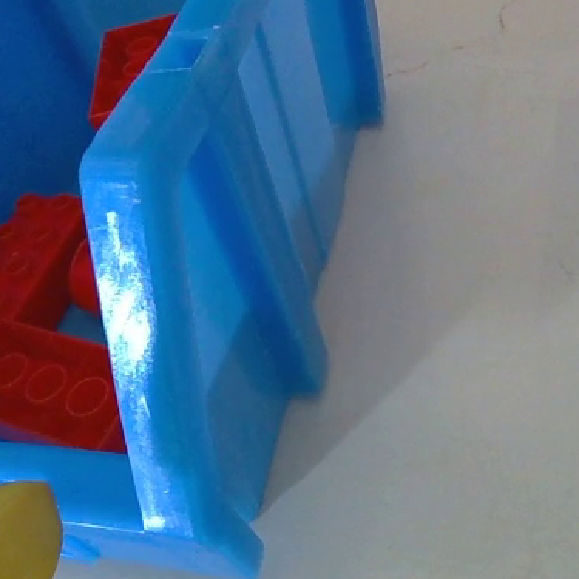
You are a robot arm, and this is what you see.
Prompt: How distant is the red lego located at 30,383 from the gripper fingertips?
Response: 5 inches.

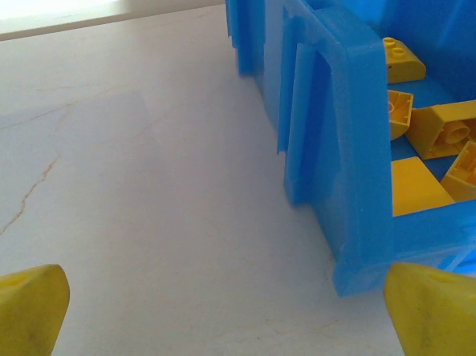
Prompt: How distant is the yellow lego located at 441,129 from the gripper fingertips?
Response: 6 inches.

